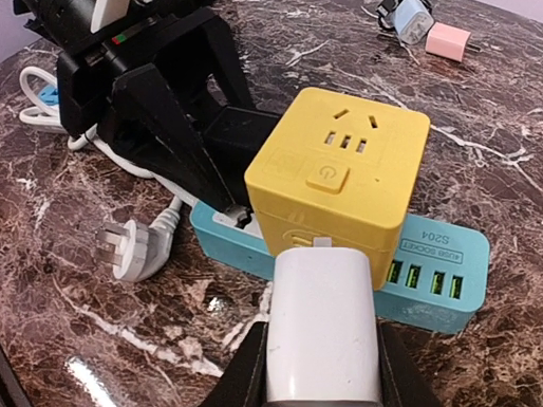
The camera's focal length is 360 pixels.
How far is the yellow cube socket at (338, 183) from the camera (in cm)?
13.3
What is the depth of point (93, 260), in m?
0.20
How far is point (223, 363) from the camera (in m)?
0.16
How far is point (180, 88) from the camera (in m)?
0.18
